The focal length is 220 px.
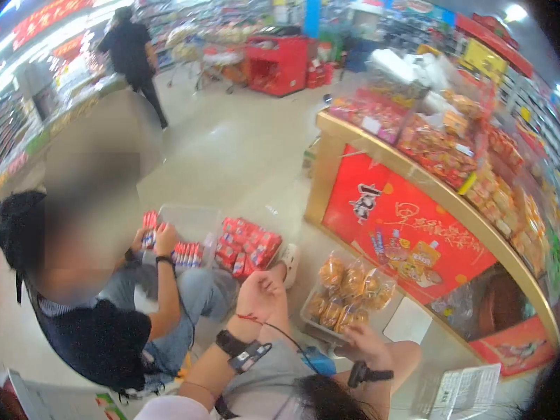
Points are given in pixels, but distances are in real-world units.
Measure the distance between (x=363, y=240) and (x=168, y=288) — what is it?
949 mm

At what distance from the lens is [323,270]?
2.396 feet

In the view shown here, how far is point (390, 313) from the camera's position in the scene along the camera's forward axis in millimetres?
1009

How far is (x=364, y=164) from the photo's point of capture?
81.2 cm

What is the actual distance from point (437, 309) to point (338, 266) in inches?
34.68

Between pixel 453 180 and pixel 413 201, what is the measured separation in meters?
0.194

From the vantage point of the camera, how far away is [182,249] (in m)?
0.860

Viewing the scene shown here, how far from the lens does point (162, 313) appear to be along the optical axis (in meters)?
0.495

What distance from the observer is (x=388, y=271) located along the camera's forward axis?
1.061m

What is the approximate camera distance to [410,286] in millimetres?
1013

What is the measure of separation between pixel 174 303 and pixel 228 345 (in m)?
0.305

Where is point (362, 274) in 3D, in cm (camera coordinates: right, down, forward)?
(30.4, 23.5, 72.2)

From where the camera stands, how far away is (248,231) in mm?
1092

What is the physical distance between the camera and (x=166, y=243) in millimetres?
618

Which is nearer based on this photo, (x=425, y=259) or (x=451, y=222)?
(x=451, y=222)

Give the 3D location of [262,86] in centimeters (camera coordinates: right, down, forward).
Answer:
(-21.3, -166.7, 255.2)

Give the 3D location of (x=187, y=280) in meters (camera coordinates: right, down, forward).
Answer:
(-0.268, 0.209, 0.566)

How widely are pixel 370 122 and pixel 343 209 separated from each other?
1.621ft

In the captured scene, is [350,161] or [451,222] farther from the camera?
[350,161]

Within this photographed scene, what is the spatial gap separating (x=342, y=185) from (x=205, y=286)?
0.745m
